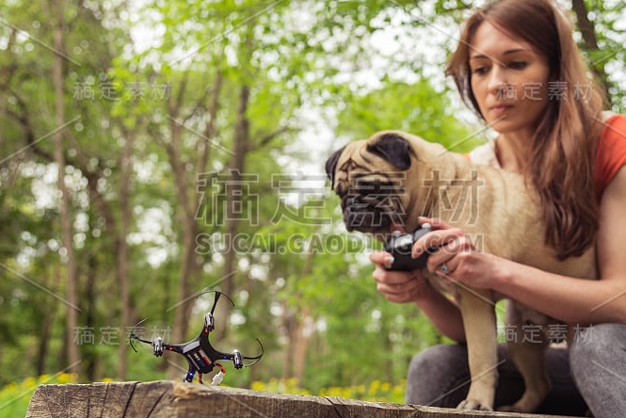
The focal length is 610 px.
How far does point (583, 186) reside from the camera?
2058 millimetres

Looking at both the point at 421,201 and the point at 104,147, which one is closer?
the point at 421,201

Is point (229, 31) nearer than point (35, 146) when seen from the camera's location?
Yes

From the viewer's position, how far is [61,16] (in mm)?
10312

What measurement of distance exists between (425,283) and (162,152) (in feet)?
42.3

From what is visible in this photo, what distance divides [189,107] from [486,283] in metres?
10.9

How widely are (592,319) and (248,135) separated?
10.1 metres

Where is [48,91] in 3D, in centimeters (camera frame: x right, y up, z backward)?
(-577, 256, -1354)

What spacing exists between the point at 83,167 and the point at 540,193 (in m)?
12.6

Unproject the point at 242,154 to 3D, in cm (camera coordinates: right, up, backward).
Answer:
(-117, 90, -1018)

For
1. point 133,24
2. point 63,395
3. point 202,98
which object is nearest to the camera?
point 63,395

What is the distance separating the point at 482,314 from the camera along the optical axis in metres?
2.07

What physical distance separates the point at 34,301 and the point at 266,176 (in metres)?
7.96

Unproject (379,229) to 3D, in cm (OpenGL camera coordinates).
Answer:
(24, -7, -220)

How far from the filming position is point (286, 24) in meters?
5.95

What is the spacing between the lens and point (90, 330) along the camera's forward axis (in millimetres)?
3232

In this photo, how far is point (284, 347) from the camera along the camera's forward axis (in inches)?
652

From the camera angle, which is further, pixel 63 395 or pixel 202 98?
pixel 202 98

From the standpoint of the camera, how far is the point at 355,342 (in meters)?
14.3

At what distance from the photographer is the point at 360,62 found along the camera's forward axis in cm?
683

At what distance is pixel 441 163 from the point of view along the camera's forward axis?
7.35 feet

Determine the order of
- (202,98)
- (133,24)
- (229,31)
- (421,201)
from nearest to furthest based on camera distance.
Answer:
1. (421,201)
2. (229,31)
3. (133,24)
4. (202,98)

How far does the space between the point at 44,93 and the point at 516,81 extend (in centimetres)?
1287
